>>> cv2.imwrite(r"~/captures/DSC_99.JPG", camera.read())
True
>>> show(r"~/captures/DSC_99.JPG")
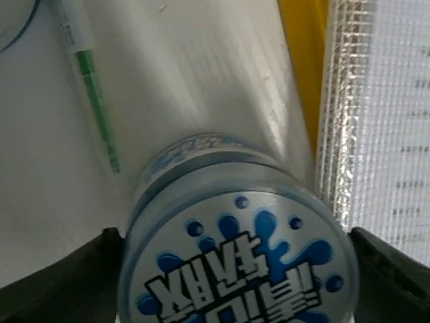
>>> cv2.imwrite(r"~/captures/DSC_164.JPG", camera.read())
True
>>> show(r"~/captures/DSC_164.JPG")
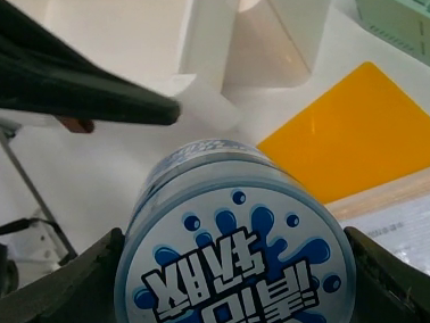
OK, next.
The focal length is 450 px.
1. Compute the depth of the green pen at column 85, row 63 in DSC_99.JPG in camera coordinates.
158 mm.
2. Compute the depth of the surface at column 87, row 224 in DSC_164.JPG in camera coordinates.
582 mm.
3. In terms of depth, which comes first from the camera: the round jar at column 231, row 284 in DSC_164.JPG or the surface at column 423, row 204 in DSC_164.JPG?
The round jar at column 231, row 284 in DSC_164.JPG.
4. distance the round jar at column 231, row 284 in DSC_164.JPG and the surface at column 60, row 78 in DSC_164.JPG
68 mm.
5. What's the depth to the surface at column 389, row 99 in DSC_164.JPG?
454 mm.
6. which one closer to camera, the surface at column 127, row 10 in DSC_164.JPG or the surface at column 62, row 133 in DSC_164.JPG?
The surface at column 127, row 10 in DSC_164.JPG.
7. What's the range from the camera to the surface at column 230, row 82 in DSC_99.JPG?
170 mm.
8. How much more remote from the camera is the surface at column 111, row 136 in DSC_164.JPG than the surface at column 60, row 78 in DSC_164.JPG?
496 mm.
